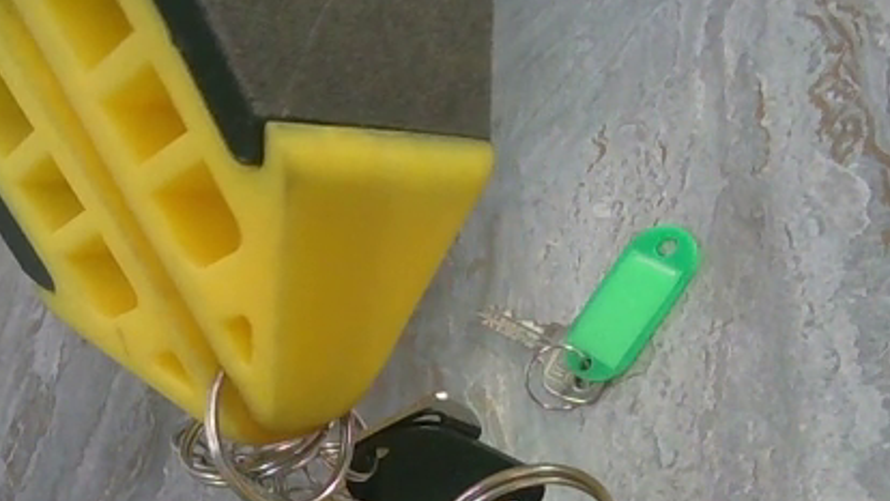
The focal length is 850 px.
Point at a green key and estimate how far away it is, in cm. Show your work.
Pixel: (633, 299)
Edge pixels: (580, 374), (682, 230)
Span in the image = sqrt((682 - 580)^2 + (374 - 230)^2) = 176 px
Actual span ≈ 4.8 cm
Distance = focal length * actual span / span in the image = 850 * 4.8 / 176 = 23.2 cm
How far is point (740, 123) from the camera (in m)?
0.231
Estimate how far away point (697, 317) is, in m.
0.220
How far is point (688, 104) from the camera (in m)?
0.244
